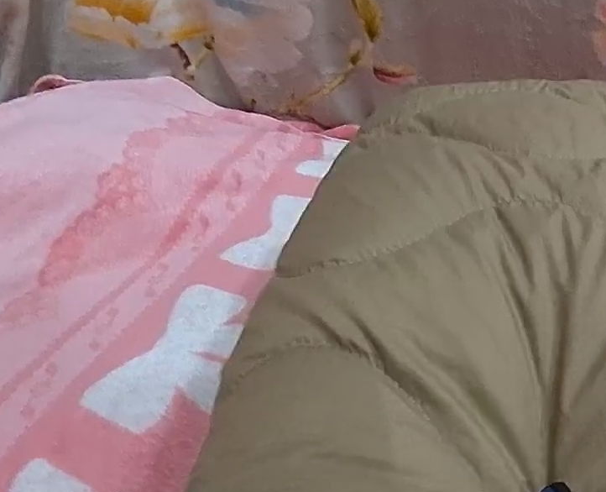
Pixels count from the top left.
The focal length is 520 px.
pixel 154,282 depth (from camera) - 329 mm
estimated depth of pixel 274,306 - 143 mm
Euclidean distance pixel 144,449 to pixel 228,121 - 417 mm
pixel 161,255 or pixel 195,133 farther away - pixel 195,133
pixel 161,255 distance from pixel 195,133 - 157 mm
camera depth of pixel 228,121 - 551 mm
camera depth of pixel 70,429 - 206 mm
spatial distance pixel 70,429 to pixel 274,306 - 133 mm
